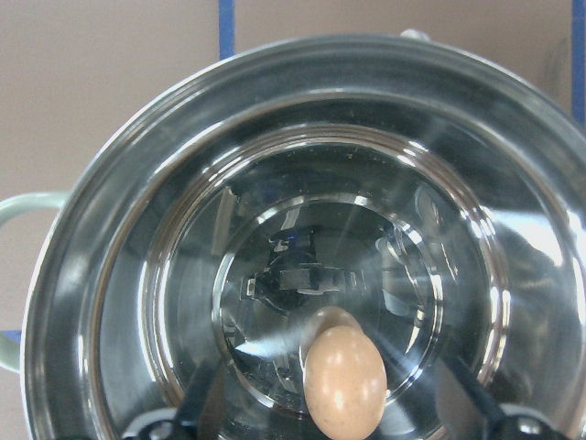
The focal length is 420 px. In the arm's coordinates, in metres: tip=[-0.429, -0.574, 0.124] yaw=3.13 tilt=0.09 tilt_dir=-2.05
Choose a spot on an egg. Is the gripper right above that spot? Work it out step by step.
Egg: pixel (344, 376)
Spot straight below the gripper: (309, 313)
Offset right in the picture: about 0.013 m
Offset up in the picture: about -0.021 m
Picture right, in the arm's axes = (cos(yaw), sin(yaw)) = (cos(3.13), sin(3.13)) = (-1.000, 0.012)
Picture up, in the arm's axes = (-sin(yaw), cos(yaw)) = (-0.012, -1.000)
Move = offset right * picture right + offset up * picture up = 0.013 * (-1.000, 0.012) + (-0.021) * (-0.012, -1.000) = (-0.013, 0.021) m
Target = tip + move = (-0.429, -0.574) + (-0.013, 0.021) = (-0.442, -0.553) m
Length of the move = sqrt((-0.013)^2 + 0.021^2) = 0.025 m
Lined up (within 0.02 m)? 0.025 >= 0.02, so no
